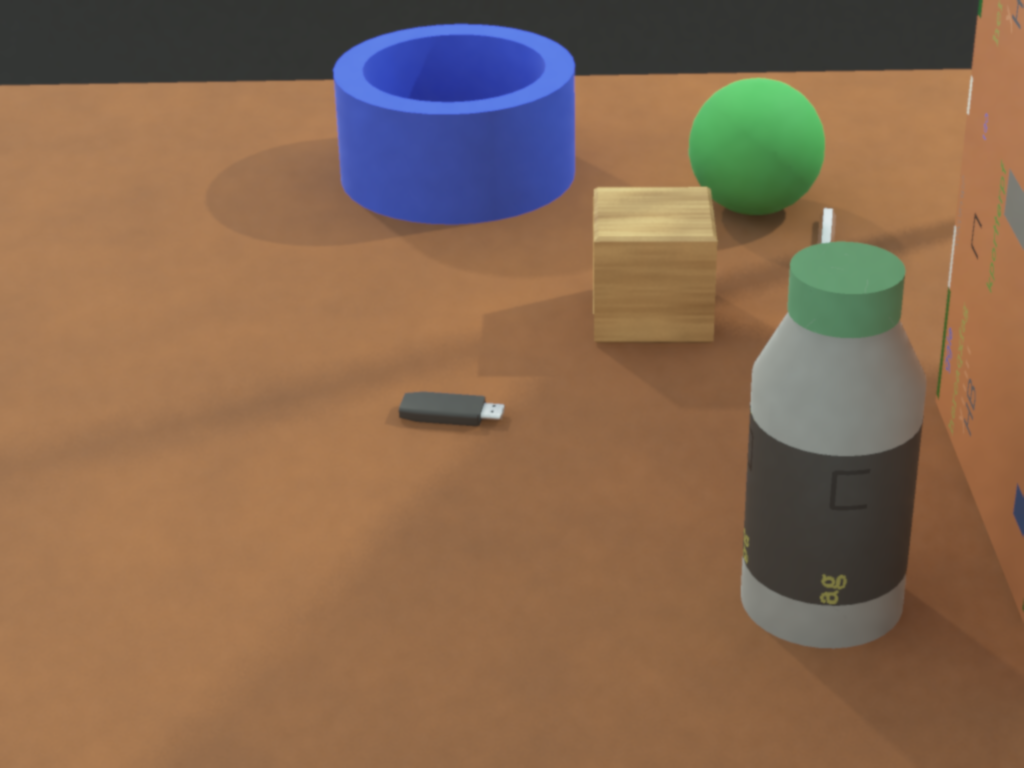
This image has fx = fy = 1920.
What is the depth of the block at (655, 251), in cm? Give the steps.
Actual size ≈ 5.8 cm
Edge pixels: (655, 187), (655, 342)
Apparent size = 342 - 187 = 155 px
Distance = focal length * actual size / apparent size = 1920 * 5.8 / 155 = 71.8 cm
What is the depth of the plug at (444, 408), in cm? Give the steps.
Actual size ≈ 3.5 cm
Edge pixels: (400, 405), (503, 412)
Apparent size = sqrt((503 - 400)^2 + (412 - 405)^2) = 103 px
Distance = focal length * actual size / apparent size = 1920 * 3.5 / 103 = 65.2 cm
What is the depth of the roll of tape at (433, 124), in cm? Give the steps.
Actual size ≈ 9.7 cm
Edge pixels: (337, 124), (574, 124)
Apparent size = 574 - 337 = 237 px
Distance = focal length * actual size / apparent size = 1920 * 9.7 / 237 = 78.6 cm
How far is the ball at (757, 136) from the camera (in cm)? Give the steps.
Actual size ≈ 5.3 cm
Edge pixels: (757, 78), (757, 214)
Apparent size = 214 - 78 = 136 px
Distance = focal length * actual size / apparent size = 1920 * 5.3 / 136 = 74.8 cm
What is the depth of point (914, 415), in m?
0.511
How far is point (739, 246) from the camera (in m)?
0.756
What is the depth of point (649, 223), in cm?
67.8
